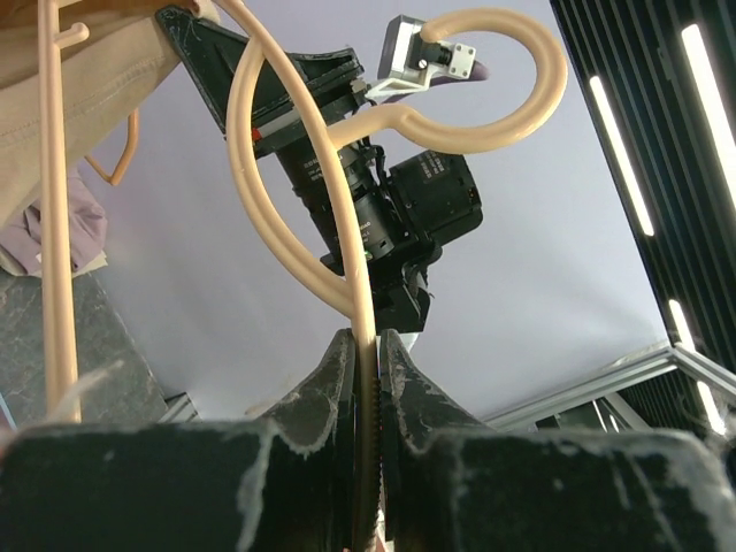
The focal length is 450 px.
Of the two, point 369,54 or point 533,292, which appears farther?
point 533,292

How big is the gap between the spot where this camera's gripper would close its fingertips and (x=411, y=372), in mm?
48

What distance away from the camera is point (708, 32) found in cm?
204.3

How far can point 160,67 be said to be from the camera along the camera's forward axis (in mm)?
285

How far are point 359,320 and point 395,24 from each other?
0.843 ft

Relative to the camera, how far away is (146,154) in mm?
832

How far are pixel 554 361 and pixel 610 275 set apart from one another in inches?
7.69

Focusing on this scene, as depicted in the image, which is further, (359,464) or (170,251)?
(170,251)

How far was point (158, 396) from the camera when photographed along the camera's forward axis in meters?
0.859

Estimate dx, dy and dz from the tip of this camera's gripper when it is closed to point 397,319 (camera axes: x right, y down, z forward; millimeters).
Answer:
(20, 16, 215)

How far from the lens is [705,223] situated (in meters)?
2.630

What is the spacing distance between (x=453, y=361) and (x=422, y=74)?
67.2cm

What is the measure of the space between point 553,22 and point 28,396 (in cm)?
98.9

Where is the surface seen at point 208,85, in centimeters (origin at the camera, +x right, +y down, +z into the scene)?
(-10.6, -12.1, 28.3)

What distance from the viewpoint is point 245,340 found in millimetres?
904

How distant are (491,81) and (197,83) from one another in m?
0.610

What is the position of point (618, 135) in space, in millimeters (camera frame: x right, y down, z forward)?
(1595, -920, 2921)

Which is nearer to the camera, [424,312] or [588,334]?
[424,312]

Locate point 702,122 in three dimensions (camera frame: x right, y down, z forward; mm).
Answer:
(1708, -798, 2318)

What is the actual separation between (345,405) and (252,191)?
0.082 m

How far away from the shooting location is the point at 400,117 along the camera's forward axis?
0.539ft

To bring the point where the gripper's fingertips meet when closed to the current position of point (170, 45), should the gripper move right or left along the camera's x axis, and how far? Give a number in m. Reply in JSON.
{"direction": "left", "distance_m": 0.127}

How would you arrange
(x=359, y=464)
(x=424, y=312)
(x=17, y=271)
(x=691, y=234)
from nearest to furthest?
(x=359, y=464) → (x=424, y=312) → (x=17, y=271) → (x=691, y=234)

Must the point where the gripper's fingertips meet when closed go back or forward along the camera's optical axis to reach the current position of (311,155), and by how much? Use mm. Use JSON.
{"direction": "forward", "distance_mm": 155}

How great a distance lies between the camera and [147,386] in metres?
0.843

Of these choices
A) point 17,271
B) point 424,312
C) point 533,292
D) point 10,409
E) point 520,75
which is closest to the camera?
point 424,312

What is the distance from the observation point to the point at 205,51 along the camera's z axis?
28.0 centimetres
